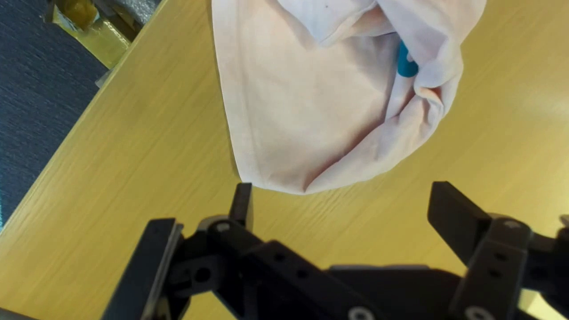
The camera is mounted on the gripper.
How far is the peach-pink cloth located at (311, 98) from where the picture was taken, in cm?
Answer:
about 27.5 centimeters
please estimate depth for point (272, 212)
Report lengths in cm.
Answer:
about 31.4 centimeters
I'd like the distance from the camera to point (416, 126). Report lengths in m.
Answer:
about 0.278 meters
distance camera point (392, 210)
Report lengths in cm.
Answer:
about 34.5 centimeters
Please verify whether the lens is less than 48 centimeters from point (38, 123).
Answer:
no
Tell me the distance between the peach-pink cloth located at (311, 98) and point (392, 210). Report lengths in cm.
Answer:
about 15.6 centimeters
